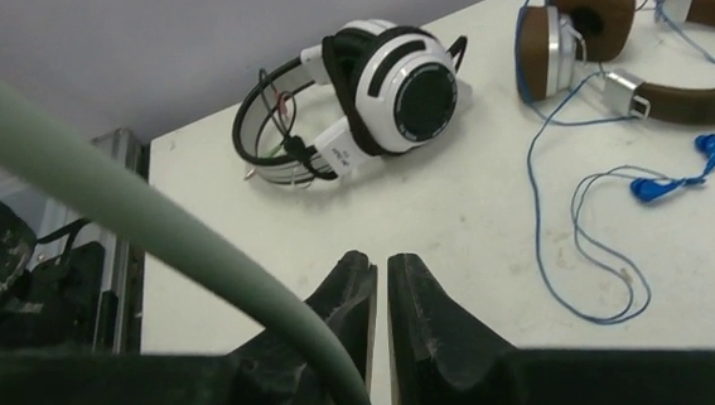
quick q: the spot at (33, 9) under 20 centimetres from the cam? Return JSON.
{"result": false}

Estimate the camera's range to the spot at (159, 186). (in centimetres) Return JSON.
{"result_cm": 57.7}

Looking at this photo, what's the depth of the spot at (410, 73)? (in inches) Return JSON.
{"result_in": 16.5}

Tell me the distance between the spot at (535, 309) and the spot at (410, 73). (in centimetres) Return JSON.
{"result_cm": 19.7}

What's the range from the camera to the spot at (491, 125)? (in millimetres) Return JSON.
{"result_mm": 482}

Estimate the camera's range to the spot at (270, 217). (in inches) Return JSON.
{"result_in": 19.4}

